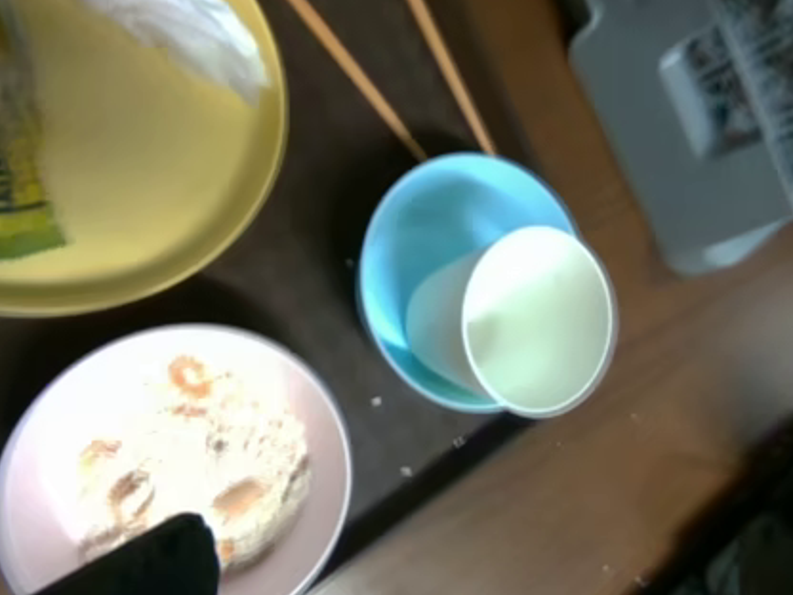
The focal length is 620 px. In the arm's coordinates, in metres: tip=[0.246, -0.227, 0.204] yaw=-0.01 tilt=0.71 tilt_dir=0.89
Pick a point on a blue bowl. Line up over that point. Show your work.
Blue bowl: at (466, 197)
Spot straight below the gripper: (260, 439)
Gap right in the image ~ 0.094 m
Gap up in the image ~ 0.119 m
Image right, in the arm's axes = (cos(yaw), sin(yaw)) = (cos(-0.01), sin(-0.01)) = (1.000, -0.010)
Image up, in the arm's axes = (-sin(yaw), cos(yaw)) = (0.010, 1.000)
Move = gap right * image right + gap up * image up = 0.094 * (1.000, -0.010) + 0.119 * (0.010, 1.000) = (0.095, 0.118) m
New position = tip + move = (0.246, -0.227) + (0.095, 0.118) = (0.341, -0.109) m
Length of the move = sqrt(0.095**2 + 0.118**2) = 0.151 m
Lined up before the move (within 0.02 m)? 0.151 >= 0.02, so no
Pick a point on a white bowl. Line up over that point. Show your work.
White bowl: at (35, 517)
Spot straight below the gripper: (260, 439)
Gap right in the image ~ -0.078 m
Gap up in the image ~ -0.023 m
Image right, in the arm's axes = (cos(yaw), sin(yaw)) = (cos(-0.01), sin(-0.01)) = (1.000, -0.010)
Image up, in the arm's axes = (-sin(yaw), cos(yaw)) = (0.010, 1.000)
Move = gap right * image right + gap up * image up = -0.078 * (1.000, -0.010) + (-0.023) * (0.010, 1.000) = (-0.078, -0.022) m
New position = tip + move = (0.246, -0.227) + (-0.078, -0.022) = (0.168, -0.249) m
Length of the move = sqrt((-0.078)**2 + (-0.022)**2) = 0.081 m
Lined up before the move (within 0.02 m)? 0.081 >= 0.02, so no
